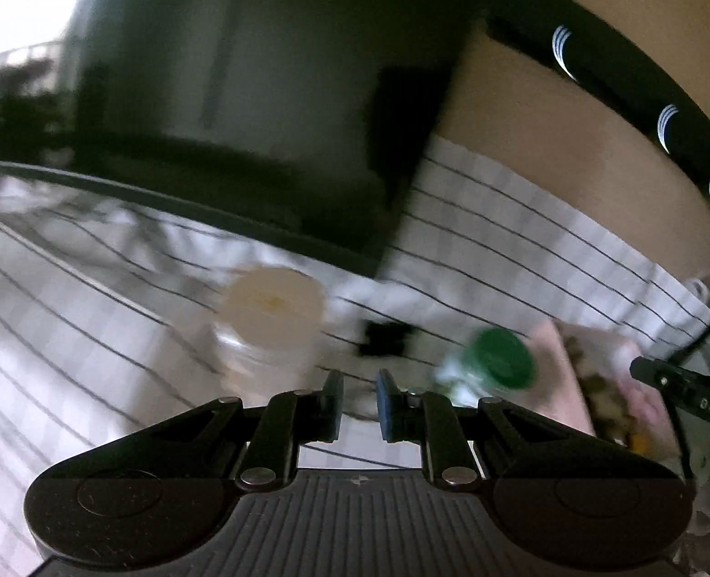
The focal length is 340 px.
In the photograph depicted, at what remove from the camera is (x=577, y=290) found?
392 mm

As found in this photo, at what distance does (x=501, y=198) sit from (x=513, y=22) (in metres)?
0.205

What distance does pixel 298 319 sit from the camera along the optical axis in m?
0.209

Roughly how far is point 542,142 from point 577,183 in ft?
0.220

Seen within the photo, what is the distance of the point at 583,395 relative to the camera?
0.285 metres

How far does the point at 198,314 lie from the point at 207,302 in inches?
0.70

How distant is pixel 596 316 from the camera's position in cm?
40.0

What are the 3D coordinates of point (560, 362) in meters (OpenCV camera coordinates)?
(0.218, 0.078, 0.309)

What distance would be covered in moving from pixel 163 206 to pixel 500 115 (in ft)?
1.136

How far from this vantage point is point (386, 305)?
0.347m

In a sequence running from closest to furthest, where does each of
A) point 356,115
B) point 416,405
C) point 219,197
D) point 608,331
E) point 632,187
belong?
1. point 416,405
2. point 356,115
3. point 219,197
4. point 632,187
5. point 608,331

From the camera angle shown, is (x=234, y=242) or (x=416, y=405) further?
(x=234, y=242)

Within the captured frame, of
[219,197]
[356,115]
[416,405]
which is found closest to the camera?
[416,405]

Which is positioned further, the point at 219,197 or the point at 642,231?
the point at 642,231

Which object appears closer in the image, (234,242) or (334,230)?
(334,230)

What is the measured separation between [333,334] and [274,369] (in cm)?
13.2

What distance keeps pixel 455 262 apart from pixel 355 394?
174mm

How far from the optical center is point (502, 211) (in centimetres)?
37.0

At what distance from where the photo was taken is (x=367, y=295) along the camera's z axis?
347mm

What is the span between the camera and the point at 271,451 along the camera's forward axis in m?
0.068

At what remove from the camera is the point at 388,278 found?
363 millimetres

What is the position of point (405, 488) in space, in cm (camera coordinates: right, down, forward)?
(0.9, 3.7, 5.6)

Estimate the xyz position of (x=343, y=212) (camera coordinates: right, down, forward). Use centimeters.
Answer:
(-0.9, -5.7, 25.2)
